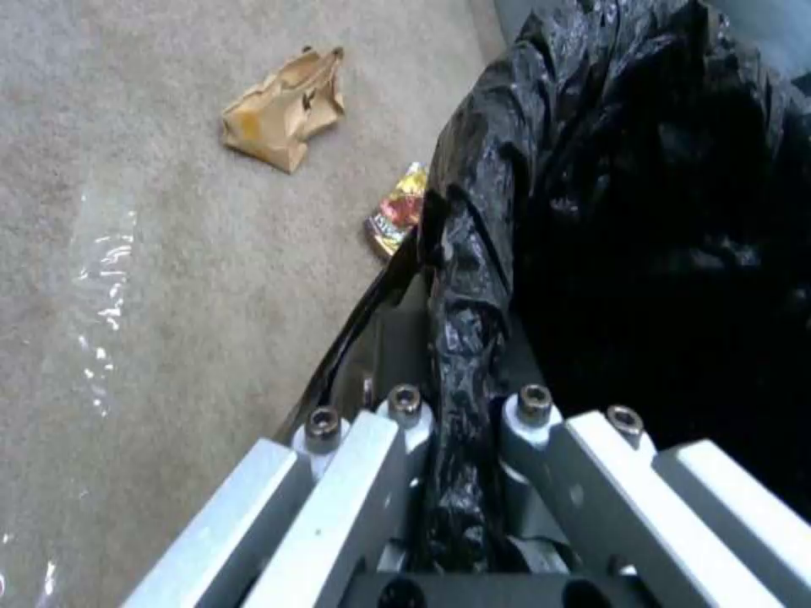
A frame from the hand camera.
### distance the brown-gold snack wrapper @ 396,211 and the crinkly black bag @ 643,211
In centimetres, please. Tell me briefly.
distance from the brown-gold snack wrapper @ 396,211 to the crinkly black bag @ 643,211 is roughly 41.9 centimetres

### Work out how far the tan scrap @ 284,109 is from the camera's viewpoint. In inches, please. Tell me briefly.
The estimated depth of the tan scrap @ 284,109 from the camera is 19.7 inches.

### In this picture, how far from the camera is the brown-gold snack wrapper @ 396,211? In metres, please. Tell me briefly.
From the viewpoint of this photo, the brown-gold snack wrapper @ 396,211 is 0.579 metres away.

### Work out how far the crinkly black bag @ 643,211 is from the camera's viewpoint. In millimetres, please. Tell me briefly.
The crinkly black bag @ 643,211 sits 183 millimetres from the camera.

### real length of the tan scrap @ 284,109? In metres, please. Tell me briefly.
The longest measurement of the tan scrap @ 284,109 is around 0.175 metres.

